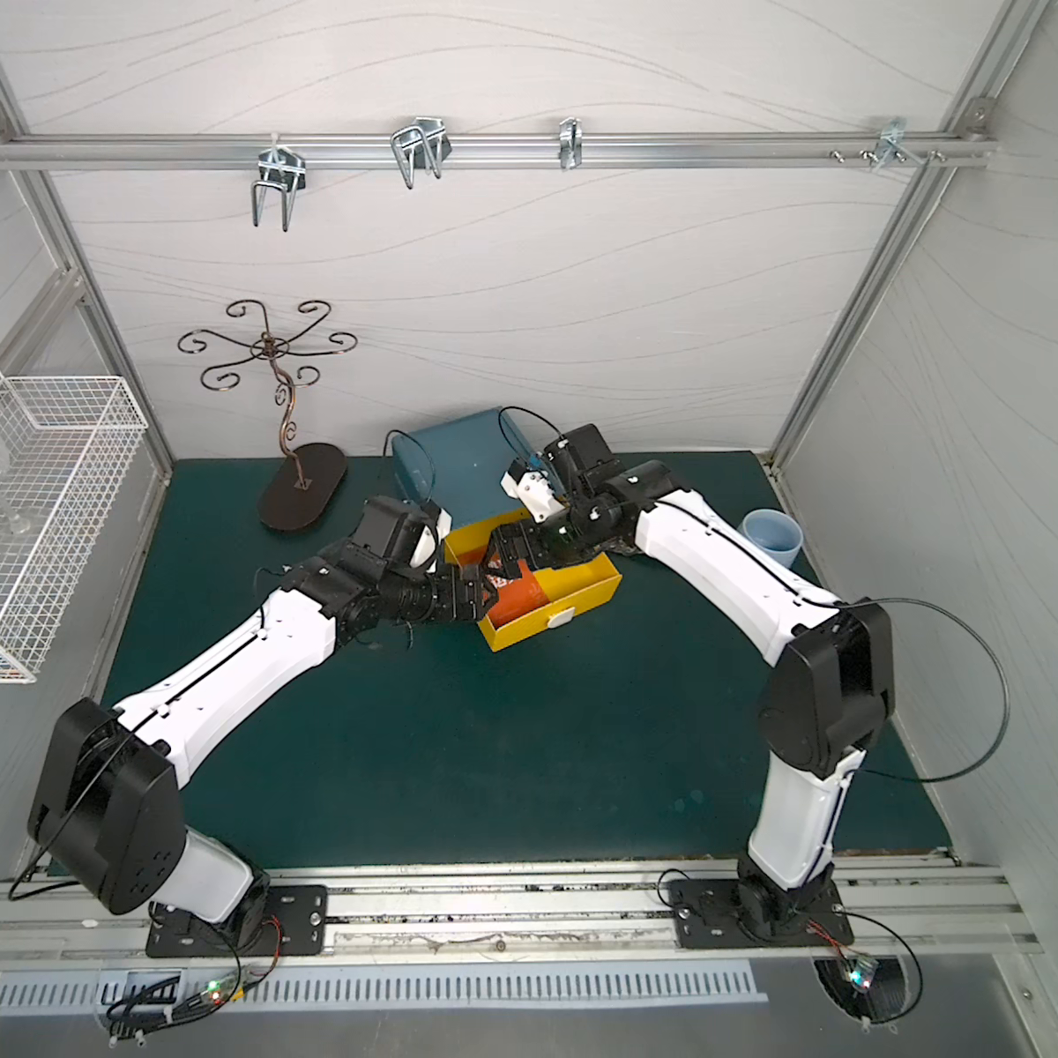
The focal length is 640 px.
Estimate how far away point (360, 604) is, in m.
0.59
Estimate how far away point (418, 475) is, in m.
0.91
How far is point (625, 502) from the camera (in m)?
0.62
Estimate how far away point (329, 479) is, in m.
1.18
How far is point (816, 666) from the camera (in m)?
0.48
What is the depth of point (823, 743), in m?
0.50
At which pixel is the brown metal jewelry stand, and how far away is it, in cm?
(306, 478), 117.0 cm
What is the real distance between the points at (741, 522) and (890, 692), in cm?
55.1
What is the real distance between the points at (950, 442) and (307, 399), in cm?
98.7
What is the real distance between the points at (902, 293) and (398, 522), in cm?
85.9
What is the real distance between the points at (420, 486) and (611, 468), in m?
0.29
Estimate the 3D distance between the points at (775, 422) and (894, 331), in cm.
28.3
